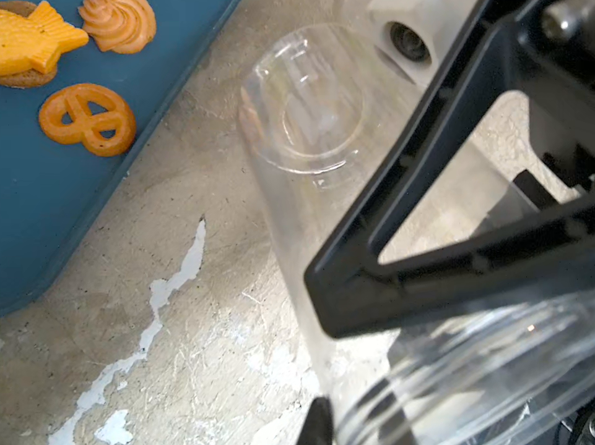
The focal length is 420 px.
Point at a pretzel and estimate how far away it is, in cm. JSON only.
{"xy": [70, 99], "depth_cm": 23.2}
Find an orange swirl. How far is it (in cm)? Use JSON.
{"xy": [116, 12], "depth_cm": 24.5}
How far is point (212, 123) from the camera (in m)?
0.262
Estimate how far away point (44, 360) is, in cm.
20.8
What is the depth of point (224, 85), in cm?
27.1
